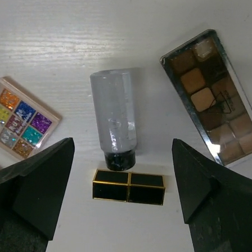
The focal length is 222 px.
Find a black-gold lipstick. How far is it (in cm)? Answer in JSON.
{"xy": [129, 186], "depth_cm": 22.7}
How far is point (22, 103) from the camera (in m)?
0.224
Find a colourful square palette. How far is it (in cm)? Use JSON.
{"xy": [15, 125], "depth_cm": 23.2}
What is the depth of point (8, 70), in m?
0.216
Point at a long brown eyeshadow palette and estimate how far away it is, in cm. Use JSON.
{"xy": [214, 114], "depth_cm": 21.3}
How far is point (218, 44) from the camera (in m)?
0.195
